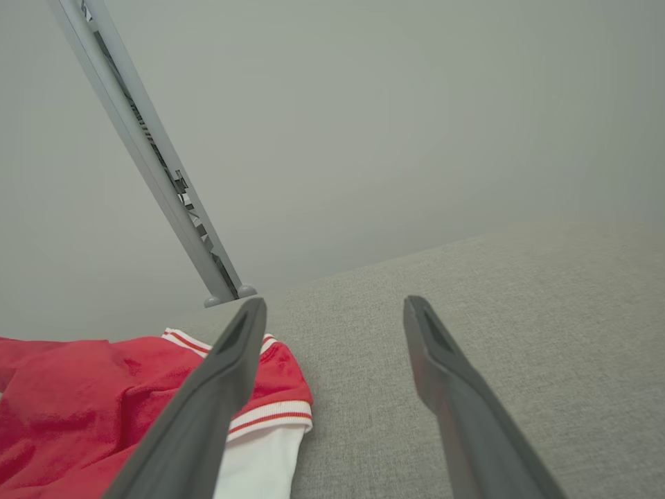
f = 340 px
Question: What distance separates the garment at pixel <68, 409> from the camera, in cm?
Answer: approximately 22.7 cm

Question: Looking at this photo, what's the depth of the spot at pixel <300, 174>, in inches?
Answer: approximately 24.1 in

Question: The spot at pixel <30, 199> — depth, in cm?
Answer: approximately 60.2 cm

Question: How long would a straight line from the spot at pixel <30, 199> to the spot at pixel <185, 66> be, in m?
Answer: approximately 0.381 m

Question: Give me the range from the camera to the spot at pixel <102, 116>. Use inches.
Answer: approximately 21.5 in

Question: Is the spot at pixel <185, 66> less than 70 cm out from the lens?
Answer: yes

